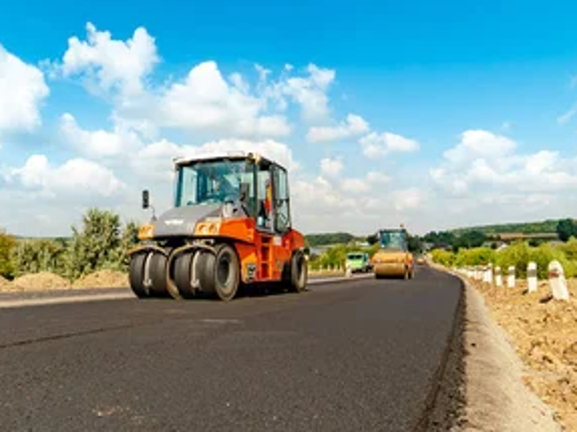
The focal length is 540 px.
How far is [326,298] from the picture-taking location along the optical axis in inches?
480

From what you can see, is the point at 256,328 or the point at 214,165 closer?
the point at 256,328

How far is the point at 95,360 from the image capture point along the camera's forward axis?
4046mm

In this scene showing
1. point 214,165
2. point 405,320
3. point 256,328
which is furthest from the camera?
point 214,165

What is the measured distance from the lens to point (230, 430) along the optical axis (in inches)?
99.2

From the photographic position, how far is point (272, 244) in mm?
13424

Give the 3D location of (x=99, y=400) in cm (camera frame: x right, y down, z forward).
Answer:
(-104, 101, 295)

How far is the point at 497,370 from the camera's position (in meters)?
4.78

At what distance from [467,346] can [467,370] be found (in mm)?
1485

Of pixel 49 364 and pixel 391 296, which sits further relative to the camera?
pixel 391 296

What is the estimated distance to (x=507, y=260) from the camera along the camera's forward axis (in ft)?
116

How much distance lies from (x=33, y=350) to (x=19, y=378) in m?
1.08

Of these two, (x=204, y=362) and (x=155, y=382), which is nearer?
(x=155, y=382)

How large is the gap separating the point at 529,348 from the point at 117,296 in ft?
28.1

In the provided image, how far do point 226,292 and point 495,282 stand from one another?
14.2 meters

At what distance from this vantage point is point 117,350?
449 centimetres

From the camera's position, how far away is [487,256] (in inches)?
2157

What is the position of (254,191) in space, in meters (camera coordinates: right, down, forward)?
(-0.82, -0.55, 12.36)

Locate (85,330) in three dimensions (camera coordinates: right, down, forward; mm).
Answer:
(-2164, 1215, 5668)

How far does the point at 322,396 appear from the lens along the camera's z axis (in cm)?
327

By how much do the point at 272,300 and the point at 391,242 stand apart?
2199cm

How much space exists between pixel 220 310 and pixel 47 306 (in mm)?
2984

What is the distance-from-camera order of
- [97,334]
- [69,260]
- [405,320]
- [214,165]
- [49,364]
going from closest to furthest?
[49,364] < [97,334] < [405,320] < [214,165] < [69,260]
